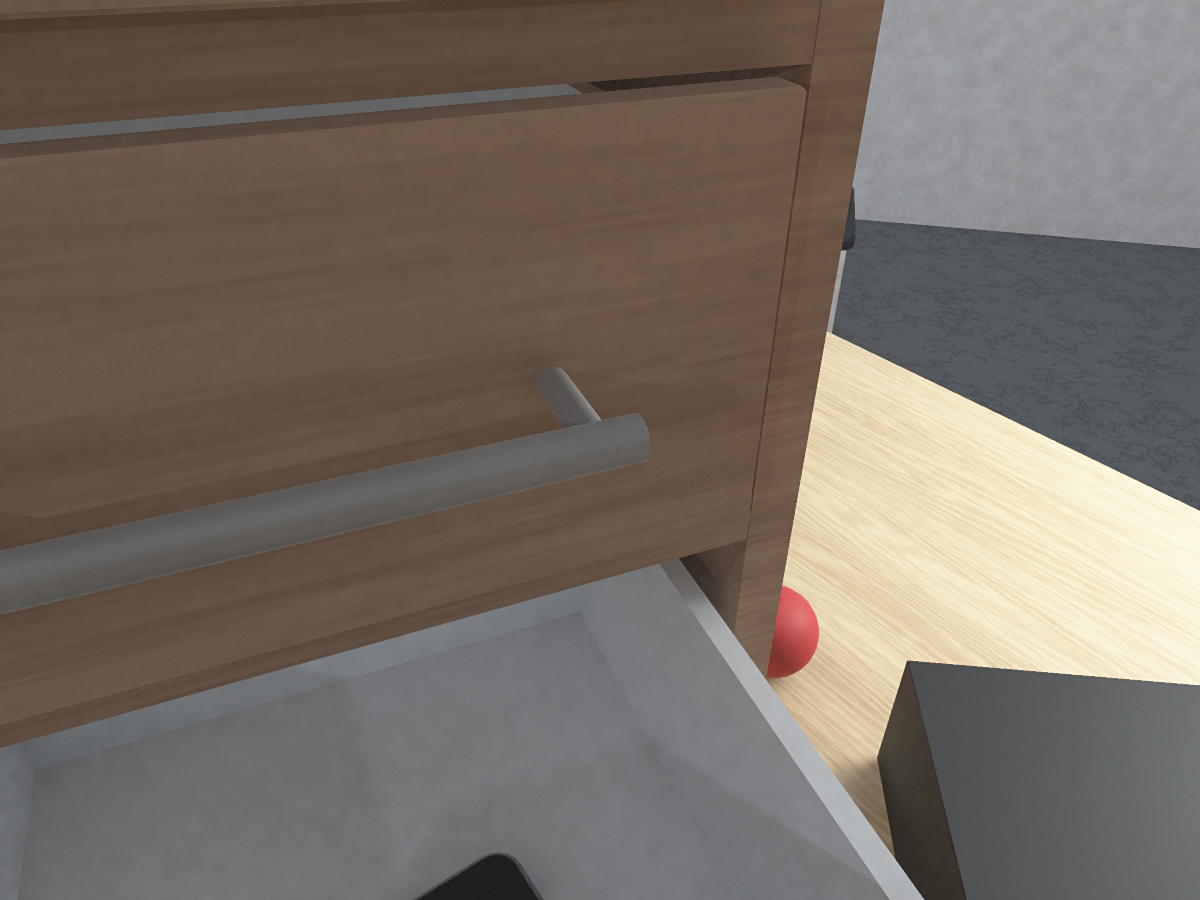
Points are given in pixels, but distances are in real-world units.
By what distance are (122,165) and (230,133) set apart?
1.9cm

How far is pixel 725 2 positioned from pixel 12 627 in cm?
20.8

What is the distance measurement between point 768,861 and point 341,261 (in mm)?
229

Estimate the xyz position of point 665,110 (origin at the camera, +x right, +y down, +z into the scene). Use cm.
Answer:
(1.4, -7.2, 18.4)

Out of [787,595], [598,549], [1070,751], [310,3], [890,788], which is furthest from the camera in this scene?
[787,595]

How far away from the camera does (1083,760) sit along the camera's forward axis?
453 millimetres

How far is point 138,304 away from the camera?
164 mm

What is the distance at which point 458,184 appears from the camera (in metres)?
0.175

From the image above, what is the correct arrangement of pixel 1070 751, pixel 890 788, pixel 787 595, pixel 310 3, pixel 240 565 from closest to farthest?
pixel 310 3 → pixel 240 565 → pixel 1070 751 → pixel 890 788 → pixel 787 595

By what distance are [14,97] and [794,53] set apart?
0.159 meters

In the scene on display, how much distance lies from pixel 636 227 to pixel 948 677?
15.77 inches

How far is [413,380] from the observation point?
19.5 cm

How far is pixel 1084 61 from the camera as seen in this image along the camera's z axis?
2863 mm

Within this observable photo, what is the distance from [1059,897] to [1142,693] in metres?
0.152

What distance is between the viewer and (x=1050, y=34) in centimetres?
284.3

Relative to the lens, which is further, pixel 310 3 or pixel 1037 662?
pixel 1037 662

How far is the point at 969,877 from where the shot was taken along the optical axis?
1.314 feet

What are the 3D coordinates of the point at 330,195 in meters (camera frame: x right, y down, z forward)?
(-0.052, -0.049, 0.167)

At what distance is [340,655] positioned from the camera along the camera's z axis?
1.279 feet

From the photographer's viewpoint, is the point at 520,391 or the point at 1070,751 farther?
the point at 1070,751

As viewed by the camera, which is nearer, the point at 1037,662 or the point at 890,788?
the point at 890,788

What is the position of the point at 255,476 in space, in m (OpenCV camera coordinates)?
(-0.077, 0.006, 0.193)

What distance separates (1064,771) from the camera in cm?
44.7
